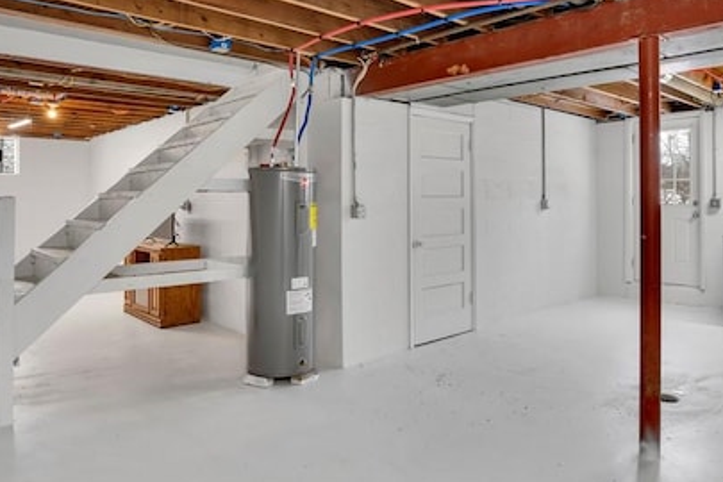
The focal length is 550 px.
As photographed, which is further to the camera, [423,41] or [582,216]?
[582,216]

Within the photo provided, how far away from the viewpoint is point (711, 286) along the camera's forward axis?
5.97 m

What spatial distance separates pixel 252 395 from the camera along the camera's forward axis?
3.65 m

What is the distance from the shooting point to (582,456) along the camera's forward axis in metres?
2.64

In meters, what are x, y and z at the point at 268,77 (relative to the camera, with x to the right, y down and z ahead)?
(-0.69, -1.23, 4.14)

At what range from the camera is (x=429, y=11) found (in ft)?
9.90

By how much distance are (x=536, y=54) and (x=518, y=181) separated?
2690 mm

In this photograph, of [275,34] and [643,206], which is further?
[275,34]

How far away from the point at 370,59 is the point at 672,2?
2.14 m

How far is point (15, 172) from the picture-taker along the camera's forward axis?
900cm

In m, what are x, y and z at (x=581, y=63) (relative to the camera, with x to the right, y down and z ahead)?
(1.35, -1.09, 3.21)

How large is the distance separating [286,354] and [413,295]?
1.26m

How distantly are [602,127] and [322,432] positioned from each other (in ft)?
18.3

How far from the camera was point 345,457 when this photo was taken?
8.96ft

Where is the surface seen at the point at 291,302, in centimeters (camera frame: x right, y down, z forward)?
(-45, 40, 377)

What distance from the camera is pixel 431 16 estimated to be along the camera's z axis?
3.34 metres

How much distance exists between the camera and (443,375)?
3896mm

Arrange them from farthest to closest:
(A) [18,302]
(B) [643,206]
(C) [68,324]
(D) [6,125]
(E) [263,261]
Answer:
(D) [6,125] → (C) [68,324] → (E) [263,261] → (A) [18,302] → (B) [643,206]

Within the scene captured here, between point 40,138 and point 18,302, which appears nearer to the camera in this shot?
point 18,302

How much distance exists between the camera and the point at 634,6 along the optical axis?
2681 millimetres

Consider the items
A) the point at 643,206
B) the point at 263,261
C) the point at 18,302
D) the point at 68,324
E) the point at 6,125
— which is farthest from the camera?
the point at 6,125

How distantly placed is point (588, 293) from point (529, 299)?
1405 millimetres

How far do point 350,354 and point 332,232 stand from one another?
3.00 feet
